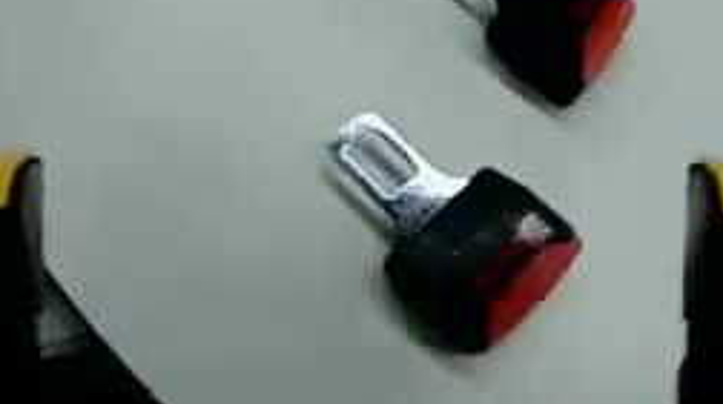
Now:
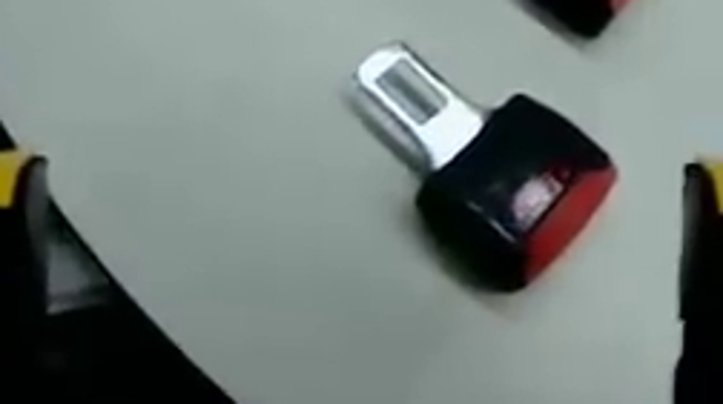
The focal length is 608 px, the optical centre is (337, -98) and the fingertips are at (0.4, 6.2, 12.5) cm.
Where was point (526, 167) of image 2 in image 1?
[492, 236]
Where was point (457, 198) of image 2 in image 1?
[424, 264]
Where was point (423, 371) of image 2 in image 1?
out of view
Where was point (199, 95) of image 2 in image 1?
[177, 157]
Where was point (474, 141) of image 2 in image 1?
[443, 210]
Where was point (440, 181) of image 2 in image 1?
[408, 248]
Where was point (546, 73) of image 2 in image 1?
[517, 144]
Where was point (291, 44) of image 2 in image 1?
[270, 103]
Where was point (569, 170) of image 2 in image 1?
[534, 240]
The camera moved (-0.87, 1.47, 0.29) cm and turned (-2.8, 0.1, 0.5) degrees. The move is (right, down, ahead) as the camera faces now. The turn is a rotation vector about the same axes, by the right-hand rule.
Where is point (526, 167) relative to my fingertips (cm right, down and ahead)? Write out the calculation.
In image 1: (492, 236)
Lens distortion: significant, but it mostly cancels in the depth
Without the rotation = (492, 236) rotated by (2.8, -0.1, -0.5) degrees = (490, 197)
Parallax in x = 490 - 526 = -36 px
Pixels from centre = 490 - 337 = 153 px
Depth = (focal length * move right - pixels from centre * move ahead) / parallax = (608 * (-0.87) - 153 * 0.29) / (-36) = (-528.96 - 44.37) / (-36) = -573.33 / (-36) = 15.9 cm
Right of the camera: about 5.5 cm
Down from the camera: about 7.8 cm
Offset = (right, down, depth) - fingertips = (5.5, 7.8, 15.9) - (0.4, 6.2, 12.5) = (5.1, 1.6, 3.4) cm
Would closing now pinch that exact spot? no
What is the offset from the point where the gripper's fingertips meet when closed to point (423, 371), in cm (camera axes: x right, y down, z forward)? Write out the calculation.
In image 1: out of view, so can't triangulate
Depth by eye: about 13.8 cm
Right of the camera: about 2.5 cm
Down from the camera: about 13.8 cm
Offset = (right, down, depth) - fingertips = (2.5, 13.8, 13.8) - (0.4, 6.2, 12.5) = (2.1, 7.6, 1.3) cm
Would closing now pinch that exact spot? no
